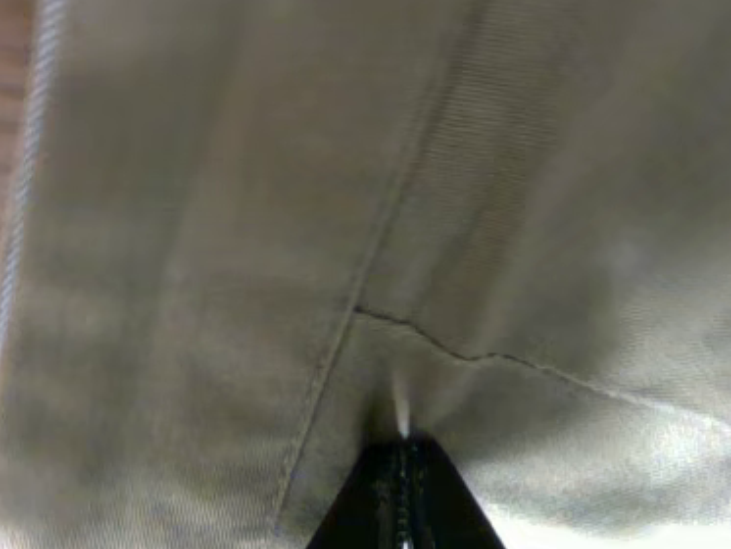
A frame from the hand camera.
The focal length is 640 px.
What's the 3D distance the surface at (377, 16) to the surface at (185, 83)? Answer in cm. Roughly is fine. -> Approx. 2 cm.
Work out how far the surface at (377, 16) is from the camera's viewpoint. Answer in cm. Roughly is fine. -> Approx. 7 cm.
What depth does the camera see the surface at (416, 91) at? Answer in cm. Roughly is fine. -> Approx. 7 cm.
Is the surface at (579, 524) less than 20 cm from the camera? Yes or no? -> Yes.
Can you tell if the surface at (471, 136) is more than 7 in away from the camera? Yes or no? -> No.
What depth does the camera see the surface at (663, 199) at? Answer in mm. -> Approx. 77 mm.
